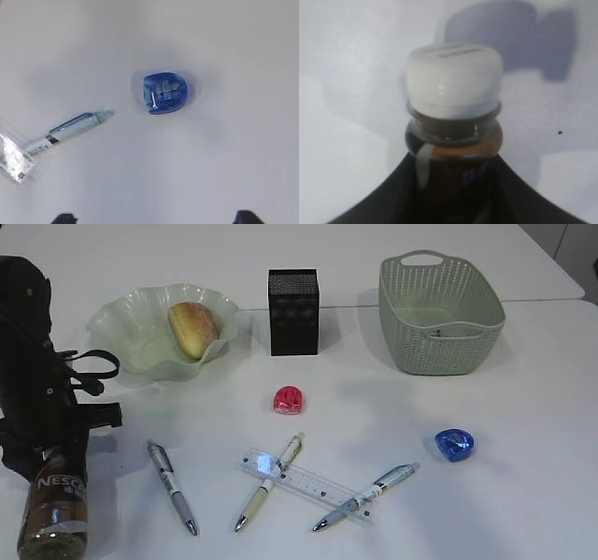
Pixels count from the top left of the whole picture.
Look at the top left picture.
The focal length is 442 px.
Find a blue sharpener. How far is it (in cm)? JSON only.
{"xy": [164, 92], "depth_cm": 40.3}
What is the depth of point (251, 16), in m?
0.426
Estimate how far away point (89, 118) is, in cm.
41.4
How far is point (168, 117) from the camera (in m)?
0.417
